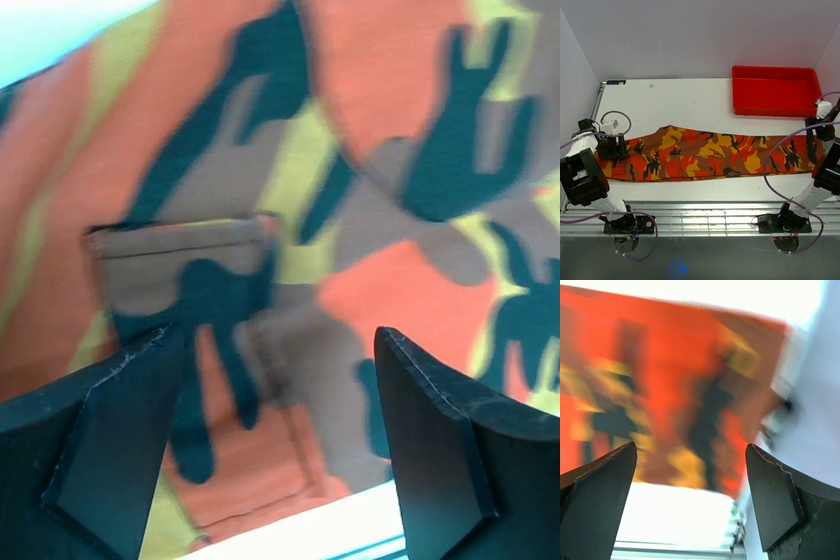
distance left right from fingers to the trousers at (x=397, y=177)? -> 42 mm right
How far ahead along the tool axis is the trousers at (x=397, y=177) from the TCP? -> 53 mm
